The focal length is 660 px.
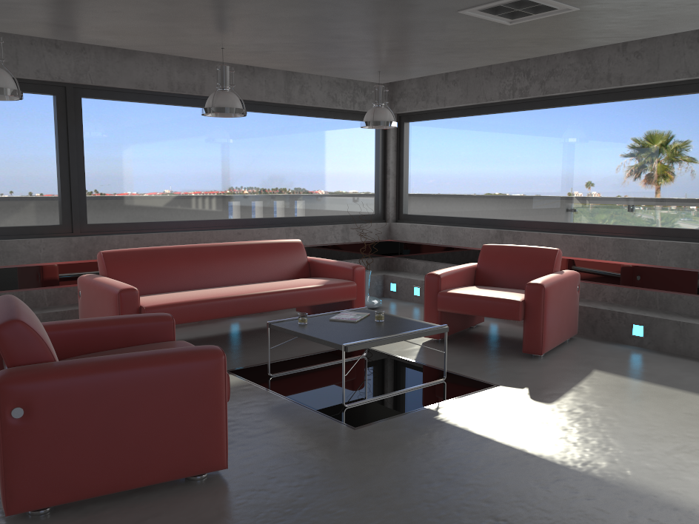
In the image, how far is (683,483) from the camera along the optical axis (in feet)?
10.8

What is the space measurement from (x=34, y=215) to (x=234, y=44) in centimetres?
265

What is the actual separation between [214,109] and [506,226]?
3886 millimetres

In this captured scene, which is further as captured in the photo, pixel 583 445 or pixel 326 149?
pixel 326 149

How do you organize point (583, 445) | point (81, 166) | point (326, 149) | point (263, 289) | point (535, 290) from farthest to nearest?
1. point (326, 149)
2. point (81, 166)
3. point (263, 289)
4. point (535, 290)
5. point (583, 445)

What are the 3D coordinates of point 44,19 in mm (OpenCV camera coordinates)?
(-2161, -1715, 4654)

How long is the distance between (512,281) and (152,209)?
12.7 feet

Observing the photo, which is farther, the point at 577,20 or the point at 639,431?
the point at 577,20

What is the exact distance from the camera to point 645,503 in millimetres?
3091

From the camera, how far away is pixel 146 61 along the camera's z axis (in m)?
6.79

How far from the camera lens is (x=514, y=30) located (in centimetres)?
495

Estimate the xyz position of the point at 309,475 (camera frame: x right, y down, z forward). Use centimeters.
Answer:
(-21, 110, 337)

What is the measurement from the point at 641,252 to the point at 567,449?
3367mm

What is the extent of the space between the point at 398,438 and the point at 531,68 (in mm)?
4941

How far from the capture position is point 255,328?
22.4ft

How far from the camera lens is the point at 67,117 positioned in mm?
6430

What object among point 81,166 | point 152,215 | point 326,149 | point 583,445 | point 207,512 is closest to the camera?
point 207,512

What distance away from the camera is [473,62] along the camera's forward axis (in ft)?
20.5

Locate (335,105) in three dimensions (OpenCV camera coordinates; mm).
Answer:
(-184, -1994, 8381)

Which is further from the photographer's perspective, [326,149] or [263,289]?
[326,149]

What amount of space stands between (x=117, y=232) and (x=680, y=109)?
18.7 feet

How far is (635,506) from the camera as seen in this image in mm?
3062

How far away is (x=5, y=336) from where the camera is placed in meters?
2.94
